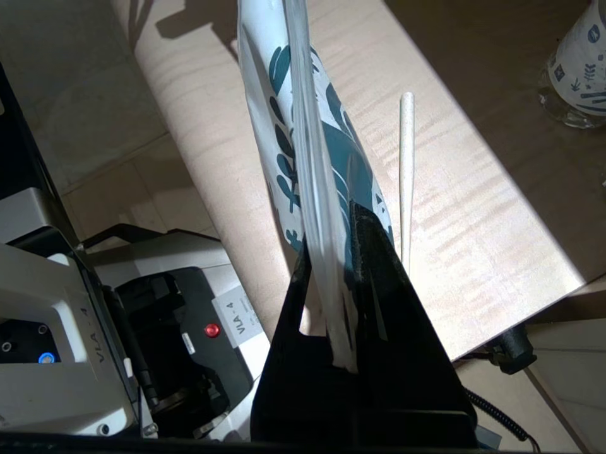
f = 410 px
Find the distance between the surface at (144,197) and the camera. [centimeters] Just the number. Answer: 115.6
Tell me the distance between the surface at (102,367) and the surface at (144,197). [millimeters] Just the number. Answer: 828
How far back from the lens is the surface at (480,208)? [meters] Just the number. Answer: 0.289
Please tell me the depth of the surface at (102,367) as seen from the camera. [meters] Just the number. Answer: 0.399
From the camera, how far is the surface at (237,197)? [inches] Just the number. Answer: 12.0
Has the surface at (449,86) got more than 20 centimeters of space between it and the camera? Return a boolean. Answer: True
